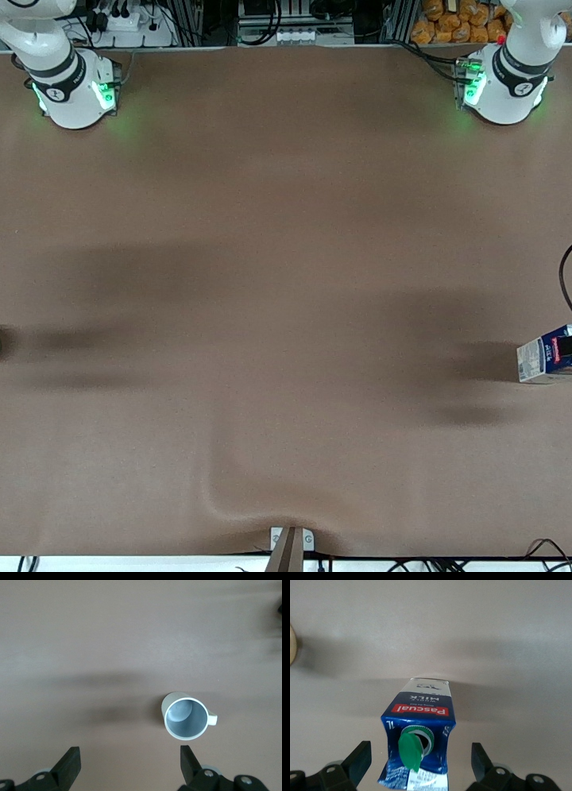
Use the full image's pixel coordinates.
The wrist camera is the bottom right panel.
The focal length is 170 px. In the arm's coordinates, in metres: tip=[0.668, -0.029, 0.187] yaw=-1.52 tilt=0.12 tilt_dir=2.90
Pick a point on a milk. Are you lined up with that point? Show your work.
Milk: at (420, 725)
Going straight down, the gripper lands at: (421, 751)
Error right in the picture ≈ 0.001 m
Error up in the picture ≈ 0.031 m
Picture right, in the arm's axes = (cos(yaw), sin(yaw)) = (cos(-1.52), sin(-1.52)) = (0.051, -0.999)
Picture up, in the arm's axes = (-sin(yaw), cos(yaw)) = (0.999, 0.051)
Move = error right × picture right + error up × picture up = 0.001 × (0.051, -0.999) + 0.031 × (0.999, 0.051) = (0.031, 0.001) m
Target = tip + move = (0.668, -0.029) + (0.031, 0.001) = (0.699, -0.028) m
Distance to move = √(0.031² + 0.001²) = 0.031 m
Lined up (within 0.02 m)? 0.031 ≥ 0.02, so no
